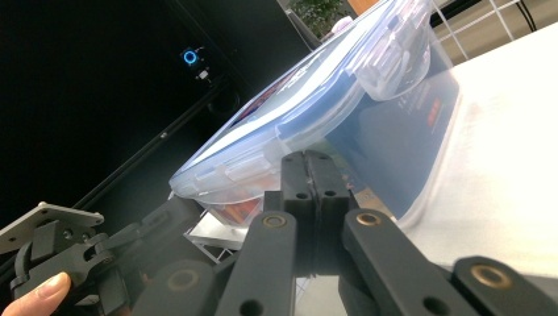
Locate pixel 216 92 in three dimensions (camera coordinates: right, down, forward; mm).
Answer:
(-318, -331, 1462)

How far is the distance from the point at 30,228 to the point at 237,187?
0.619ft

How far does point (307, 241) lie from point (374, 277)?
0.030 meters

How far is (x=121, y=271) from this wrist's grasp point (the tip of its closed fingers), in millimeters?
177

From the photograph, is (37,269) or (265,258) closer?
(265,258)

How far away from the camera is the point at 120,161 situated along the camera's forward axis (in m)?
1.157

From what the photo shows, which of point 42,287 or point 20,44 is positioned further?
point 20,44

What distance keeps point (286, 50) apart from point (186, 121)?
0.576 m

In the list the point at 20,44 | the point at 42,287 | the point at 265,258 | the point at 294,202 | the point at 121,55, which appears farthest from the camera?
the point at 121,55

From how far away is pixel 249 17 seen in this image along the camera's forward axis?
4.338 ft

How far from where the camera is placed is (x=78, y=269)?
182mm

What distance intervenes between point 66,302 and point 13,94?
1197 millimetres

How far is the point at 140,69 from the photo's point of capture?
1.308 metres

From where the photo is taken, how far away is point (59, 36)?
1135 millimetres

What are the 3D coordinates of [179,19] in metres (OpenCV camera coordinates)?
(-0.497, -0.695, 1.428)

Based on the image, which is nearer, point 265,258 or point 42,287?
point 265,258

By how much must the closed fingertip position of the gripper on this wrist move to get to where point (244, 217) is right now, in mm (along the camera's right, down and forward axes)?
(-34, 37, 93)

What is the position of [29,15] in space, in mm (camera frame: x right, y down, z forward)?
(-951, -544, 1088)

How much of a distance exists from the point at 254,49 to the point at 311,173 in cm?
140.8

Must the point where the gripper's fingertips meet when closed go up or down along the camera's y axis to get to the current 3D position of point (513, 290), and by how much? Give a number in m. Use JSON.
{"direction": "down", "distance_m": 0.017}

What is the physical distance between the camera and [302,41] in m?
1.296

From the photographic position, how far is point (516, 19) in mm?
978

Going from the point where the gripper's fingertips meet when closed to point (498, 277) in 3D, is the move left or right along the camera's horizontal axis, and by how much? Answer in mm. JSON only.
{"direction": "right", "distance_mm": 33}

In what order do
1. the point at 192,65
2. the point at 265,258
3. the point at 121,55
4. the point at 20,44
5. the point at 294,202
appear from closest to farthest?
the point at 265,258
the point at 294,202
the point at 20,44
the point at 121,55
the point at 192,65

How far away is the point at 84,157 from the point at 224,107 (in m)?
0.666

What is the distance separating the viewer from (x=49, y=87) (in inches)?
42.62

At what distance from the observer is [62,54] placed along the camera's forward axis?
44.49 inches
